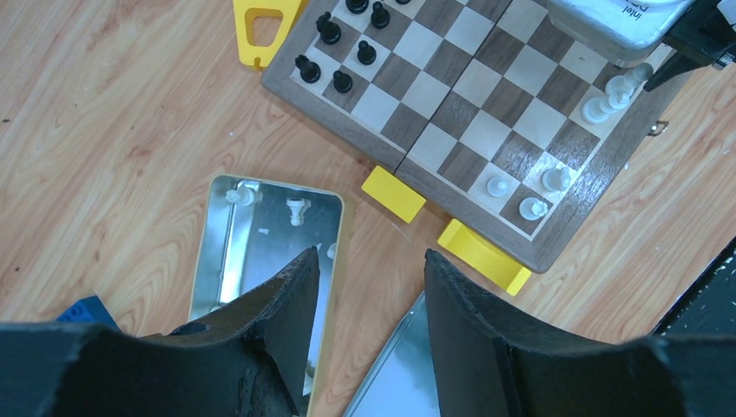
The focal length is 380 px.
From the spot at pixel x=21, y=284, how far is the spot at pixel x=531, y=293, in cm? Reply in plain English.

distance from the spot at pixel x=21, y=284 to the spot at pixel x=531, y=293 is roughly 50.7 cm

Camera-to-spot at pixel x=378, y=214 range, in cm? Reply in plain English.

The spot at pixel x=378, y=214 sits 33.7 cm from the camera.

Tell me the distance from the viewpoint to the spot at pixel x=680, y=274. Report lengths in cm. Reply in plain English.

The camera sees the spot at pixel x=680, y=274 at a depth of 30.3 cm.

